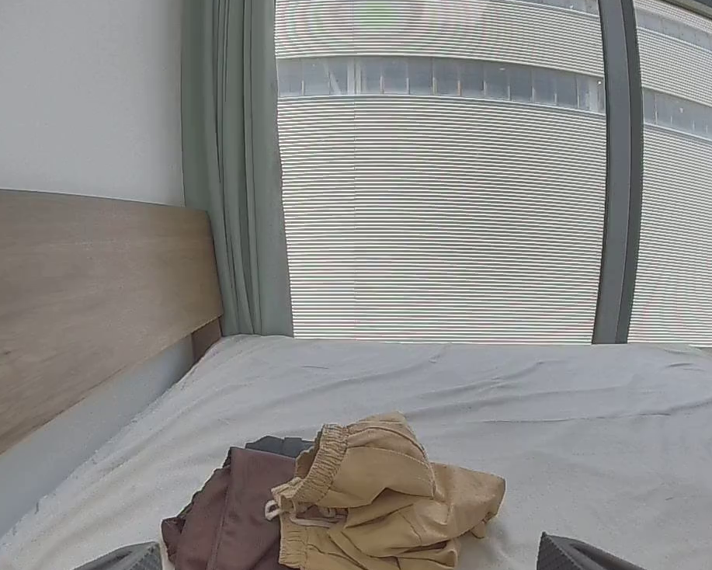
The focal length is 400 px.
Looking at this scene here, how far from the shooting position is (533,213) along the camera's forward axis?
1.58 meters

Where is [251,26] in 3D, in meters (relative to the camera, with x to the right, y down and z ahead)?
(-0.358, -0.936, 1.303)

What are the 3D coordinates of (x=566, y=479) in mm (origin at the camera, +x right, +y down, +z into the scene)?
(362, 318, 583)

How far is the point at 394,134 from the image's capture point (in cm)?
154.8

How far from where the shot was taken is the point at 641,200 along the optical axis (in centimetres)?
146.0

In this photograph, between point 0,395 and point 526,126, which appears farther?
point 526,126

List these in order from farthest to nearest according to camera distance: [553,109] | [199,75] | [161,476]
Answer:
[553,109] → [199,75] → [161,476]

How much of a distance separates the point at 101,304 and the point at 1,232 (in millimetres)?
282

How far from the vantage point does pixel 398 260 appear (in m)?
1.59

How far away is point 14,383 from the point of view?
0.48 m

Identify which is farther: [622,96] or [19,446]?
[622,96]

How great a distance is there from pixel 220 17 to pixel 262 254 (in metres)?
0.89

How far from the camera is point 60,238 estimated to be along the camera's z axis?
25.51 inches

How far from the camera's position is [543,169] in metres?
1.56

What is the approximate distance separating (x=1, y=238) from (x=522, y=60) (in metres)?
1.81

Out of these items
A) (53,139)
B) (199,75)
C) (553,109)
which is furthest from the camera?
(553,109)

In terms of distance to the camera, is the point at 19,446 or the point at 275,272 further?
the point at 275,272

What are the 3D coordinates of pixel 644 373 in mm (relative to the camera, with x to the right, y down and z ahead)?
(933, 254, 1106)

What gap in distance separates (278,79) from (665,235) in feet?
5.62

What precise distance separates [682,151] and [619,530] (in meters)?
1.71

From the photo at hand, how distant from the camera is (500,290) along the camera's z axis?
1.61m

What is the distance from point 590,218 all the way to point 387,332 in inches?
39.34

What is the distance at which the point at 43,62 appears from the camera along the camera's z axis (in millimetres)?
616
